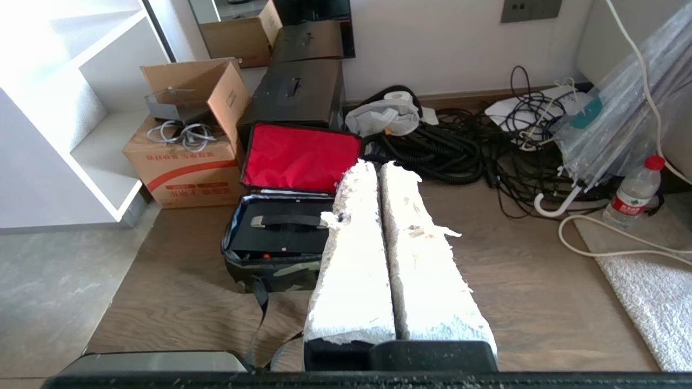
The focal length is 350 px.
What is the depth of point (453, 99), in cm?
130.3
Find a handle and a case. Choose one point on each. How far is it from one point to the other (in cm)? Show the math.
Handle: at (260, 222), depth ≈ 81.3 cm
Case: at (299, 158), depth ≈ 89.0 cm
Difference across the image ≈ 17.5 cm
Depth difference = 89.0 − 81.3 = 7.7 cm
Distance = √(difference across the image² + depth difference²) = √(17.5² + 7.7²) = 19.1 cm
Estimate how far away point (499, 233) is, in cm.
90.4
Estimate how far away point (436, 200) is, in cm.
100.9
